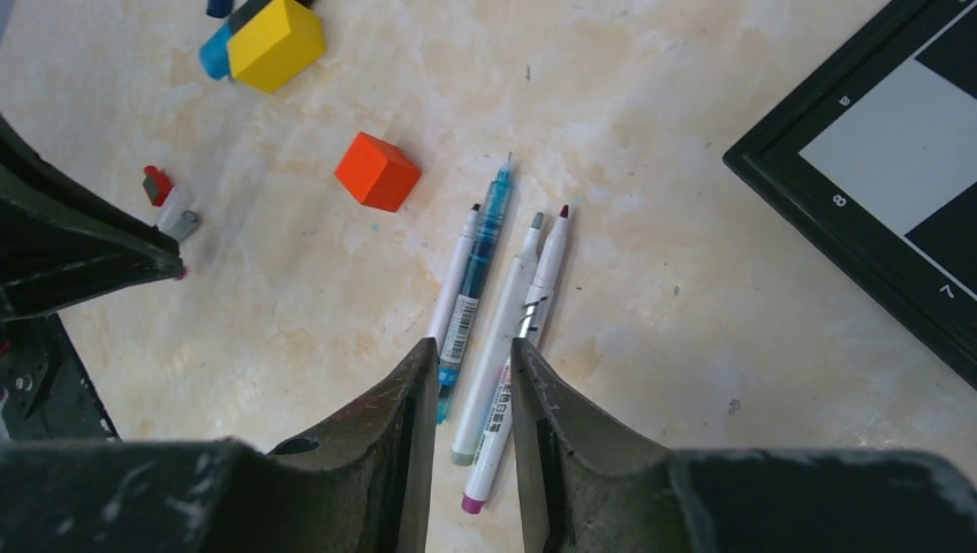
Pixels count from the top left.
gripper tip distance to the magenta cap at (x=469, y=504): 9 centimeters
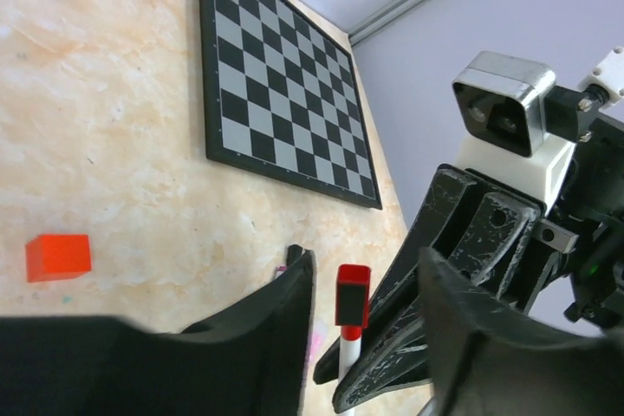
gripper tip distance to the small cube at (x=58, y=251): 21 centimeters
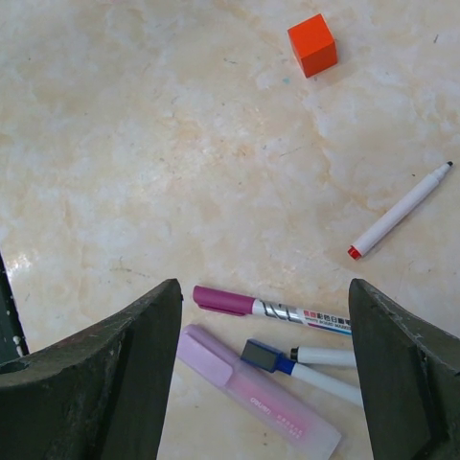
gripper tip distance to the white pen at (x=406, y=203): 14 centimeters
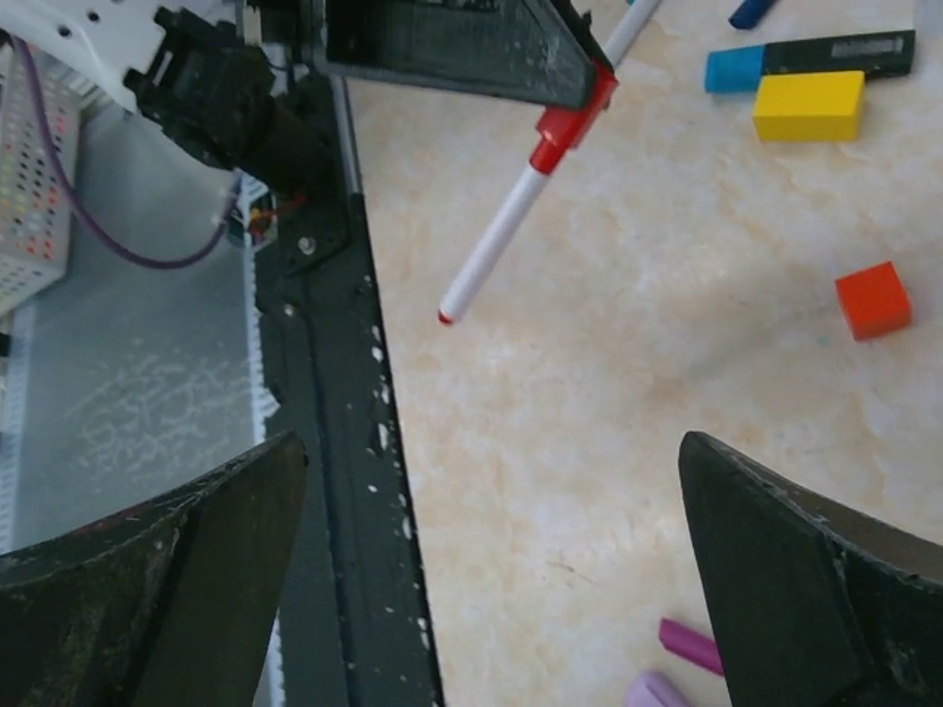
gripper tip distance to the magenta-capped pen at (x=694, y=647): 21 centimeters
